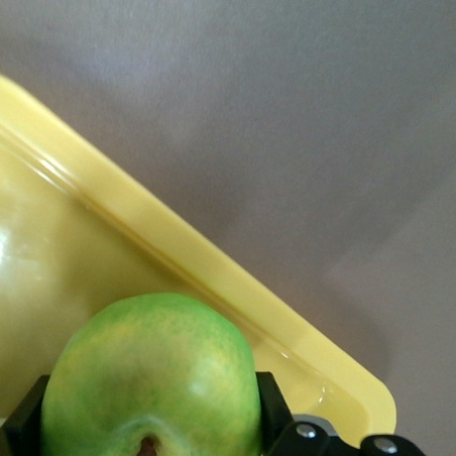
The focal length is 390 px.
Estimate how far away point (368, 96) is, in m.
0.165
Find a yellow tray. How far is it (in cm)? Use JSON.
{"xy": [1, 231], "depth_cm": 15.9}
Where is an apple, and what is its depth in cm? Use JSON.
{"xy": [151, 401], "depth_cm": 11.1}
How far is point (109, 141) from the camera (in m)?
0.157
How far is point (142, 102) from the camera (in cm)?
15.4
